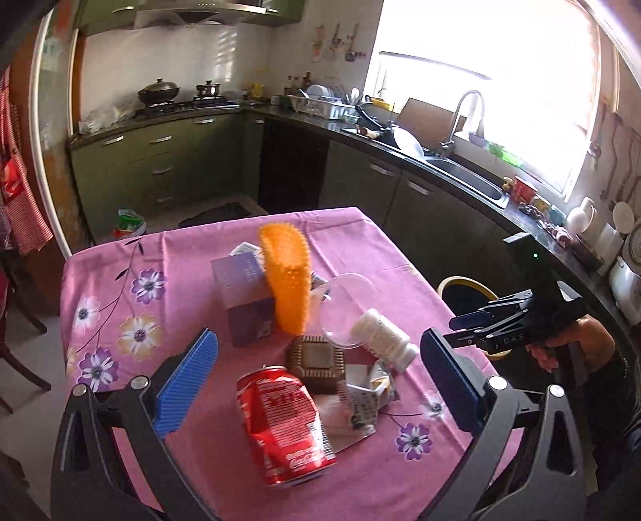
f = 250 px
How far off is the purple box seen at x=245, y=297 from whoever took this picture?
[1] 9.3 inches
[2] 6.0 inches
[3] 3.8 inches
1
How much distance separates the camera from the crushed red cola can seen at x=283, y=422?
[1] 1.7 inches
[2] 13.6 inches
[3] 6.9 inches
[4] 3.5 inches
3
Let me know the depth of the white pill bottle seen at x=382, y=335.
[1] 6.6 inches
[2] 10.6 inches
2
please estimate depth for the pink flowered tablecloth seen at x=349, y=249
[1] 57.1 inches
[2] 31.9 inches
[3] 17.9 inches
3
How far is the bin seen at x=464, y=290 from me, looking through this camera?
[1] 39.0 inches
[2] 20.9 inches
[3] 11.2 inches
2
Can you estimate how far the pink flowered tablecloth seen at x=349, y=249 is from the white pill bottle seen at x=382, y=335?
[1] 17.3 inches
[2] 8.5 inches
2
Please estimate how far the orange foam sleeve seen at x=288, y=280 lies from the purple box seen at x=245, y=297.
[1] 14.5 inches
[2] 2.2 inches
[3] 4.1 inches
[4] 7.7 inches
2
